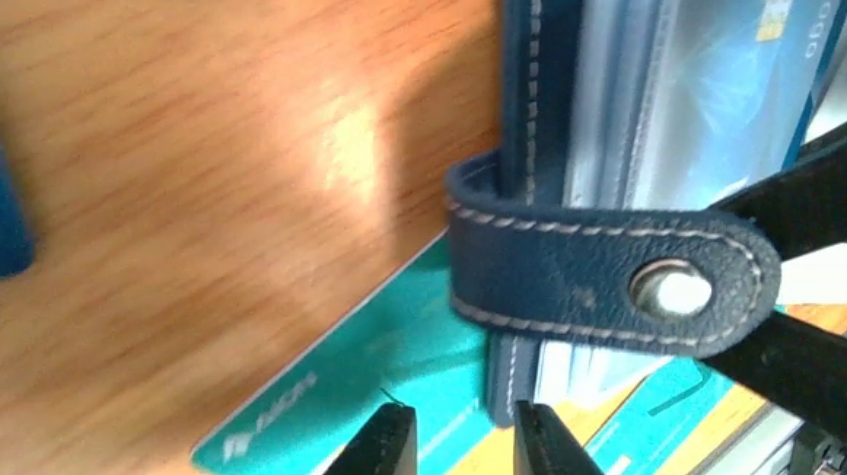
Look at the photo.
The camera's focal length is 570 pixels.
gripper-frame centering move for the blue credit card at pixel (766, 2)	4.8 centimeters to the right / 6.6 centimeters up
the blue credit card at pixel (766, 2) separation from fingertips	8.6 centimeters
